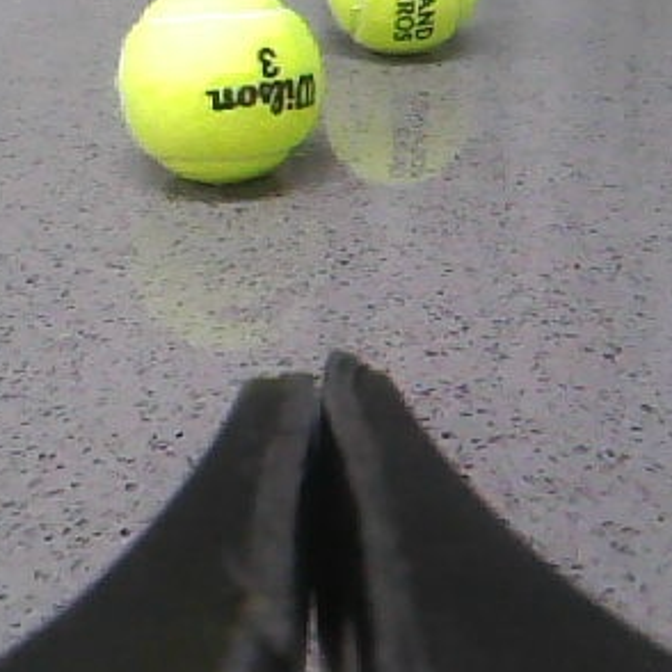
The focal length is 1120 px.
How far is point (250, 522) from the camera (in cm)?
8.6
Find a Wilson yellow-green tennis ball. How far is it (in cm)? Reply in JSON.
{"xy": [218, 78], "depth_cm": 34.6}
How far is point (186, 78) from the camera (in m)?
0.347
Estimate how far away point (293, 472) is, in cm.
9.6
